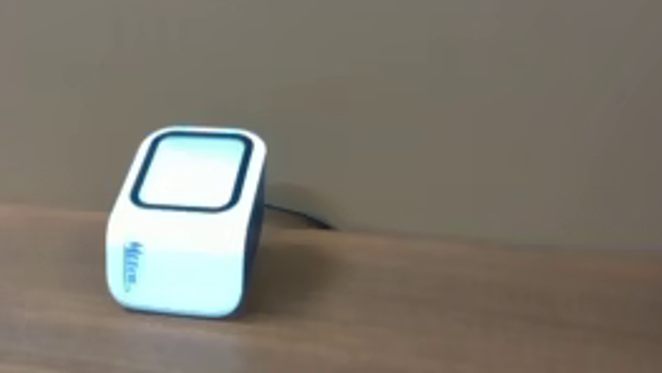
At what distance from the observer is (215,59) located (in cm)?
62.0

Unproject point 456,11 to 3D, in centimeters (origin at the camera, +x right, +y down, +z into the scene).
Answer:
(8.1, -11.7, 59.0)

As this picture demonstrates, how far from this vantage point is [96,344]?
0.477 m

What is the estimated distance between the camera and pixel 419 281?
58.0cm

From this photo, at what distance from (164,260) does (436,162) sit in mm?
228

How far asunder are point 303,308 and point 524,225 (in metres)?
0.195

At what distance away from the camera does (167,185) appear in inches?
21.07

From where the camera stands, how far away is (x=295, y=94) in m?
0.623

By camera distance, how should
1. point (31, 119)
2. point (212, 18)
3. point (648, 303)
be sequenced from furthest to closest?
point (31, 119)
point (212, 18)
point (648, 303)

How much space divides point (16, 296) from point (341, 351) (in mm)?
226

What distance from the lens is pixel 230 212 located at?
51.4cm

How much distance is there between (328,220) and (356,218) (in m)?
0.022

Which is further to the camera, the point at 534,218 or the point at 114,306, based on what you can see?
the point at 534,218

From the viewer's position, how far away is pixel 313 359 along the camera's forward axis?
477mm

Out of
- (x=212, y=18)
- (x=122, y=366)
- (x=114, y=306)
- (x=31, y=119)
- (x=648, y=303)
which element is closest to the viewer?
(x=122, y=366)

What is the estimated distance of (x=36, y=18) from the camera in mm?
625

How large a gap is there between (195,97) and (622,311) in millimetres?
334

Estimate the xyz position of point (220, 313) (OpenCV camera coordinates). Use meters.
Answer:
(-0.070, 0.081, 0.511)

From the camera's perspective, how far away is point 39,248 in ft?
1.977

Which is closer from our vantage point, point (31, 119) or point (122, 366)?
point (122, 366)

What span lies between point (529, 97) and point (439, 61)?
2.61 inches

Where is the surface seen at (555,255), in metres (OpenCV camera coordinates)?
(0.158, 0.052, 0.629)

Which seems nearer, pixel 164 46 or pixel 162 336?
pixel 162 336
